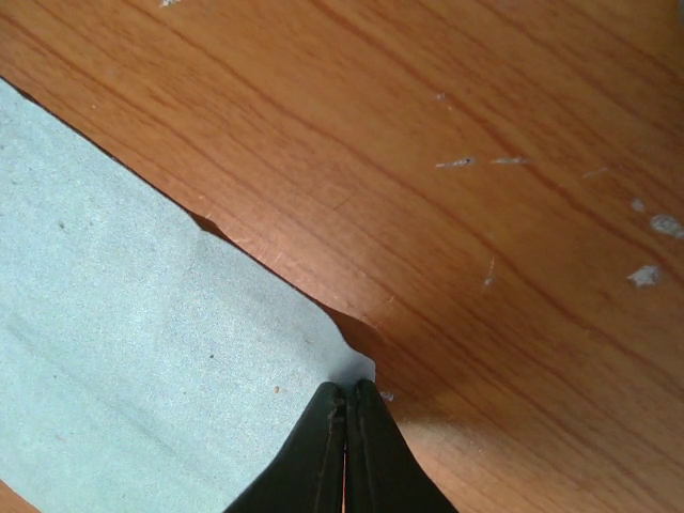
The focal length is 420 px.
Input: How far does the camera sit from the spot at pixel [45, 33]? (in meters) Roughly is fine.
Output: 0.09 m
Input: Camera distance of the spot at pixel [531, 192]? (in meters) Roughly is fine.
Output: 0.07 m
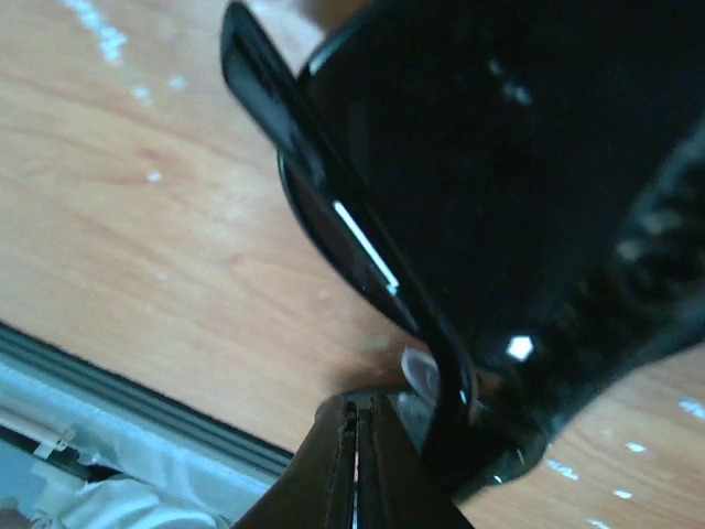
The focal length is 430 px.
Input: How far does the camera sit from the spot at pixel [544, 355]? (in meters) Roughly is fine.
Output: 0.07 m
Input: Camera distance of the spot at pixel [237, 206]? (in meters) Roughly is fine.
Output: 0.07 m
